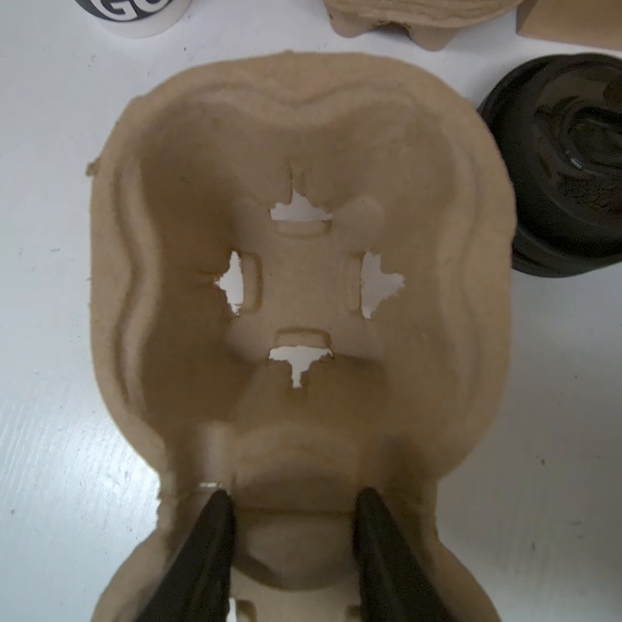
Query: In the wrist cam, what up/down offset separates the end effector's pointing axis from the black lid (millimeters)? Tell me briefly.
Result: Roughly 76 mm up.
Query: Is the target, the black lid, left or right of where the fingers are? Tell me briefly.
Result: Should be right.
